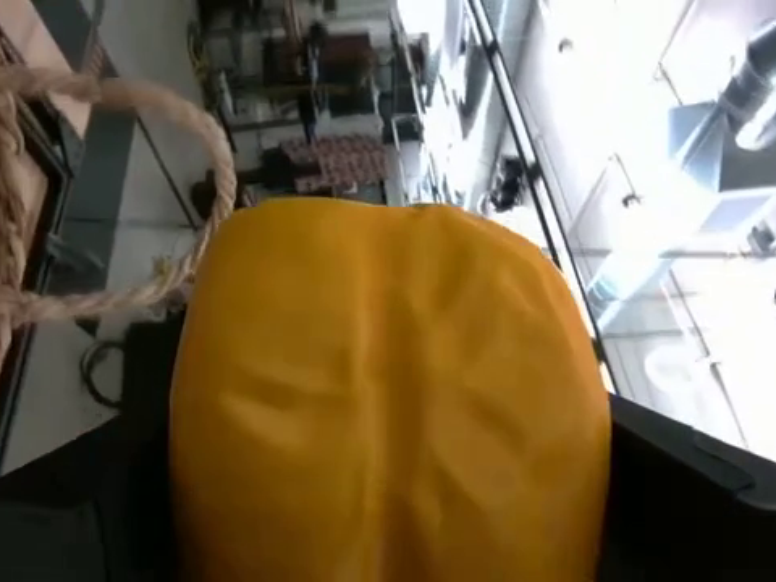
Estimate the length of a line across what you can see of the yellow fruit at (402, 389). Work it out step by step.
Actual size ~ 6.3 cm
Endpoints: (172, 389), (605, 389)
Apparent size = 605 - 172 = 433 px
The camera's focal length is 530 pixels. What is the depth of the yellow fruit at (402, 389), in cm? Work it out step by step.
Distance from the camera = focal length * actual size / apparent size = 530 * 6.3 / 433 = 7.7 cm
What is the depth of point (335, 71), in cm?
460.8
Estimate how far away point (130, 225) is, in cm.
277.7
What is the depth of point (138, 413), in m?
0.080
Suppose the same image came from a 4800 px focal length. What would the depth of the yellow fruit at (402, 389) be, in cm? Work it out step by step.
Distance from the camera = focal length * actual size / apparent size = 4800 * 6.3 / 433 = 69.8 cm
